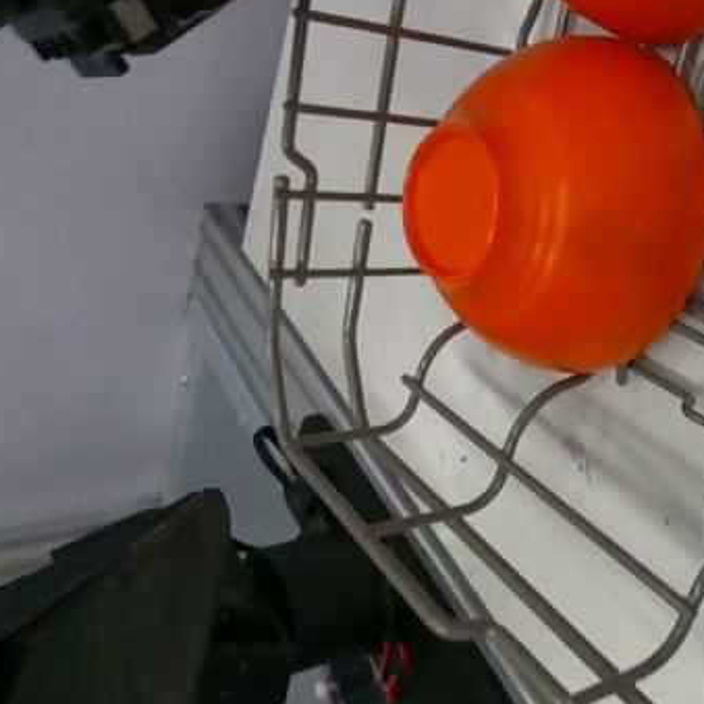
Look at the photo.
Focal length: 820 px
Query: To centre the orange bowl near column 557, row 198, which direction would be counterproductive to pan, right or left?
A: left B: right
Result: A
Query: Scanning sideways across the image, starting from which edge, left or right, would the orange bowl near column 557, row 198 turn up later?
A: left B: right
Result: A
